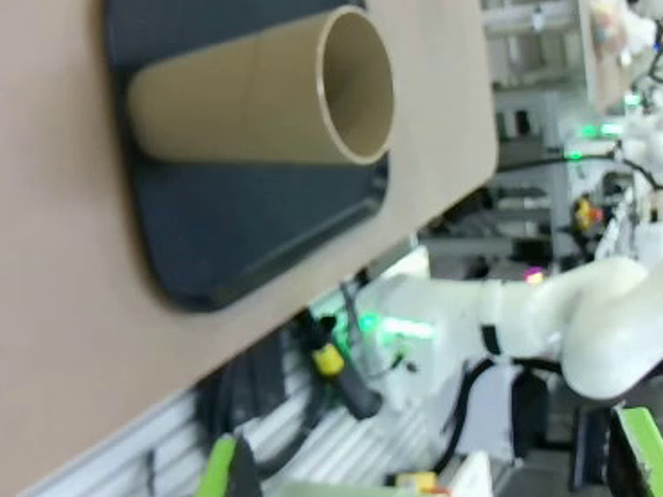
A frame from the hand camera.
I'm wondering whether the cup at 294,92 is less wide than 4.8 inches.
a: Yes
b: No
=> a: Yes
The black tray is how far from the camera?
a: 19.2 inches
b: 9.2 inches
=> a: 19.2 inches
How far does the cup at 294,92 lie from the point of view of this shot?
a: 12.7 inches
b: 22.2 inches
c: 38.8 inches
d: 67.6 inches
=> a: 12.7 inches
